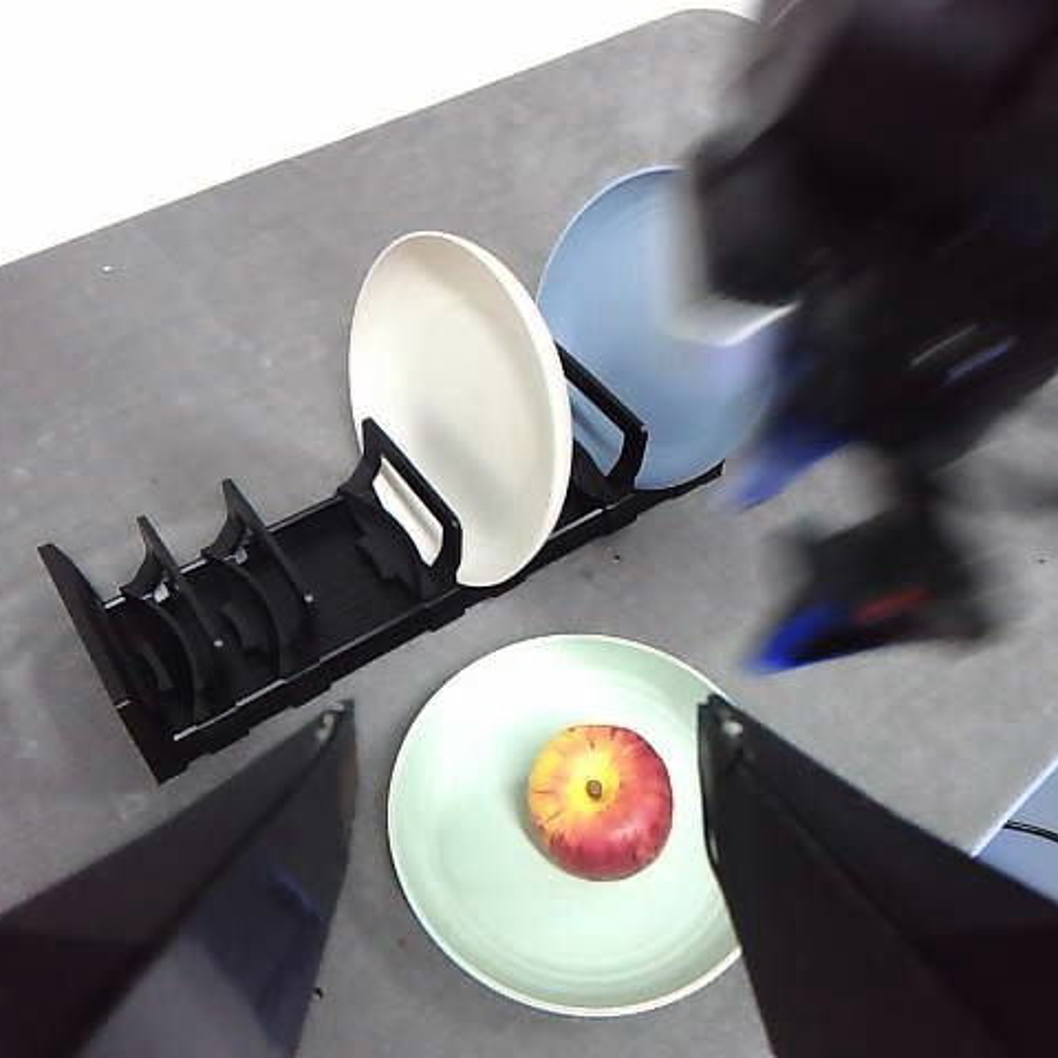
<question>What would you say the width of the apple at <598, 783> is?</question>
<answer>Edge to edge, the apple at <598, 783> spans 6.8 centimetres.</answer>
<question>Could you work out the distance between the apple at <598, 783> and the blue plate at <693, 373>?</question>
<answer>The straight-line distance between the apple at <598, 783> and the blue plate at <693, 373> is 27.7 centimetres.</answer>
